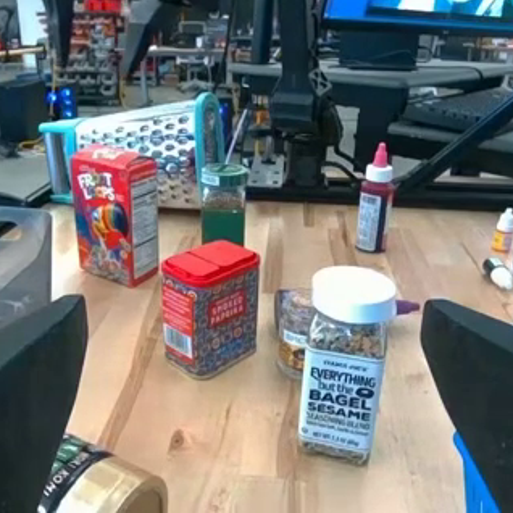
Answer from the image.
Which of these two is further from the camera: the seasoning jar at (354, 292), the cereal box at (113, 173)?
The cereal box.
